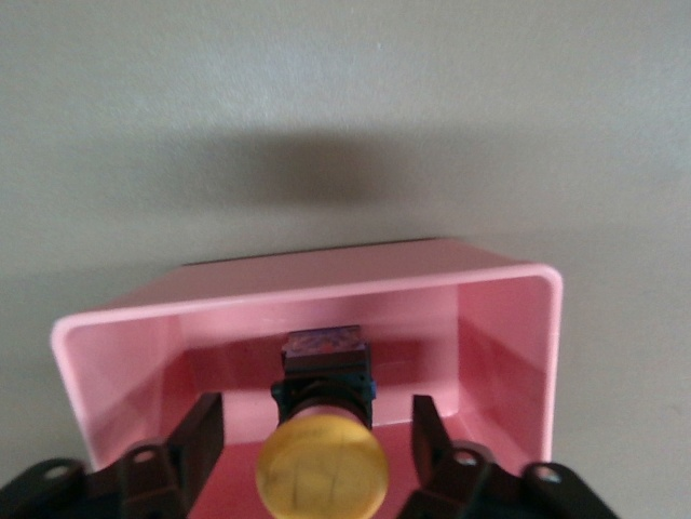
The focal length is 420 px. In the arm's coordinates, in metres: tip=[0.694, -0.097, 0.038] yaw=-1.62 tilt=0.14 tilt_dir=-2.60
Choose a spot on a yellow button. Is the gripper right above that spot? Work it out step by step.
Yellow button: at (322, 467)
Spot straight below the gripper: (320, 413)
Offset right in the image ≈ 0.000 m
Offset up in the image ≈ 0.012 m (measured in the arm's xy plane; from this camera angle, the point appears below the landing spot)
Image right, in the arm's axes = (cos(yaw), sin(yaw)) = (cos(-1.62), sin(-1.62)) = (-0.049, -0.999)
Image up, in the arm's axes = (-sin(yaw), cos(yaw)) = (0.999, -0.049)
Move = offset right × image right + offset up × image up = 0.000 × (-0.049, -0.999) + 0.012 × (0.999, -0.049) = (0.012, -0.001) m
New position = tip + move = (0.694, -0.097) + (0.012, -0.001) = (0.706, -0.098) m
Distance to move = √(0.012² + (-0.001)²) = 0.012 m
Lined up (within 0.02 m)? 0.012 < 0.02, so yes
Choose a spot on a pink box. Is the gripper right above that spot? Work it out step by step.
Pink box: at (457, 318)
Spot straight below the gripper: (320, 413)
Offset right in the image ≈ 0.067 m
Offset up in the image ≈ 0.021 m
Image right, in the arm's axes = (cos(yaw), sin(yaw)) = (cos(-1.62), sin(-1.62)) = (-0.049, -0.999)
Image up, in the arm's axes = (-sin(yaw), cos(yaw)) = (0.999, -0.049)
Move = offset right × image right + offset up × image up = 0.067 × (-0.049, -0.999) + 0.021 × (0.999, -0.049) = (0.018, -0.068) m
New position = tip + move = (0.694, -0.097) + (0.018, -0.068) = (0.712, -0.165) m
Distance to move = √(0.018² + (-0.068)²) = 0.070 m
Lined up (within 0.02 m)? 0.070 ≥ 0.02, so no
